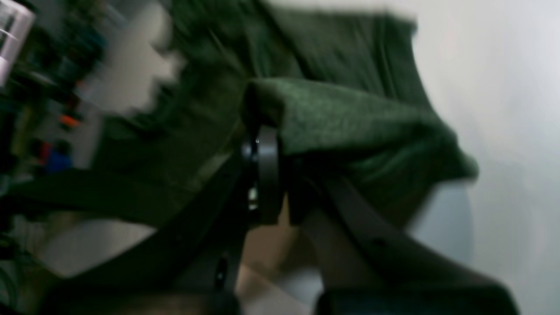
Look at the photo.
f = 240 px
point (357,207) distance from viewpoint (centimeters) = 7
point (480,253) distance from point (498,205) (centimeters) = 3
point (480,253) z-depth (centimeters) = 14
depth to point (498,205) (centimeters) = 14
